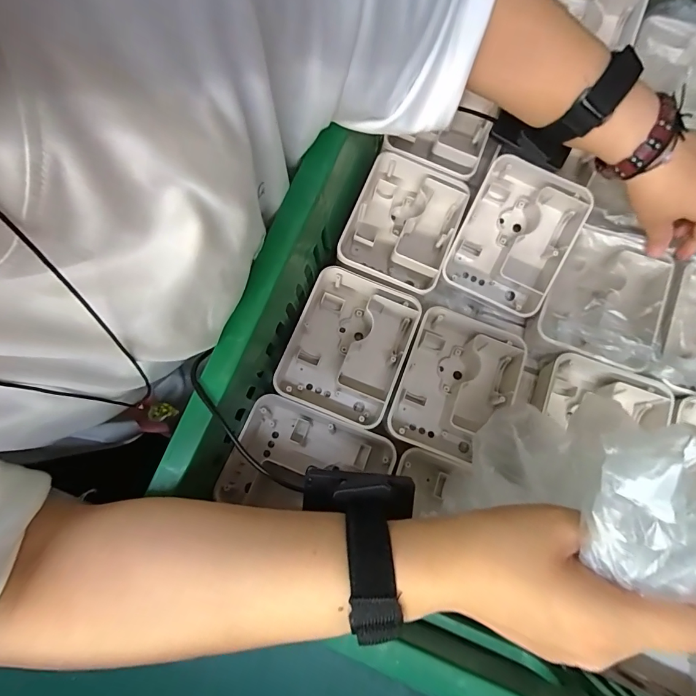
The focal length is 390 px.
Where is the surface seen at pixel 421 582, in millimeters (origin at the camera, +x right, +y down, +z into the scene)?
(35, 111, 184)

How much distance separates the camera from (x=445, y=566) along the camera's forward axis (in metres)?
0.182

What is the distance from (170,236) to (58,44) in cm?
8.0

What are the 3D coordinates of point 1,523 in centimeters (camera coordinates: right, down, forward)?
(-15.8, 8.0, 17.7)

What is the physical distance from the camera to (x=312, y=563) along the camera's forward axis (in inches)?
7.44

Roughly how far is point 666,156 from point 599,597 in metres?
0.294

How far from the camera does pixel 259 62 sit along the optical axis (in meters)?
0.172

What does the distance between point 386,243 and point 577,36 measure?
20.8cm

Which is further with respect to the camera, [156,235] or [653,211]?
[653,211]

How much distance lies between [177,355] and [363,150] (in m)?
0.292

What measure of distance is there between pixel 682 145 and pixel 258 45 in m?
0.306

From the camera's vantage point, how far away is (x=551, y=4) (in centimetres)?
26.3

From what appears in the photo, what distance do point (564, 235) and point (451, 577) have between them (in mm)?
339

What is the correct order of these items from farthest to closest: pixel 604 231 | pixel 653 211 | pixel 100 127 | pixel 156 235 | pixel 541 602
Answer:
pixel 604 231
pixel 653 211
pixel 156 235
pixel 541 602
pixel 100 127

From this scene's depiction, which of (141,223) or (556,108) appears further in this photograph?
(556,108)

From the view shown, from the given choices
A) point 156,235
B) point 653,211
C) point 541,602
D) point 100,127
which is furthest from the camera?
point 653,211

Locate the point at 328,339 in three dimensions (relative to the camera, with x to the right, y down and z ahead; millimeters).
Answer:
(-19, -9, 375)

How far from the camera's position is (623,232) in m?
0.377

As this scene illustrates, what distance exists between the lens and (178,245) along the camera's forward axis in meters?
0.192

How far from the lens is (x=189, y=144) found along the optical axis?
162 mm

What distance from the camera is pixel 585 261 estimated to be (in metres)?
0.392

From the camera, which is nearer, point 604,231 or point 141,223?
point 141,223

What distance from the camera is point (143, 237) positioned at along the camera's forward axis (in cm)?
18.3
